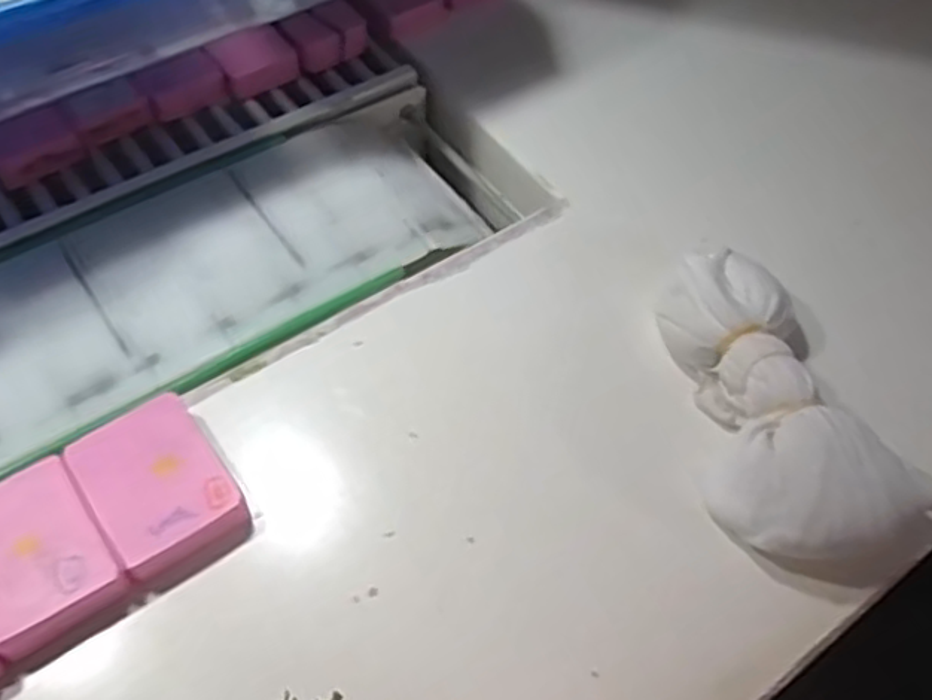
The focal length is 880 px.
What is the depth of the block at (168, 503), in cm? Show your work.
Opposite edges: (116, 418), (198, 552)
True size ~ 6.8 cm
Apparent size = sqrt((198 - 116)**2 + (552 - 418)**2) = 157 px
Depth = focal length * true size / apparent size = 880 * 6.8 / 157 = 38.1 cm
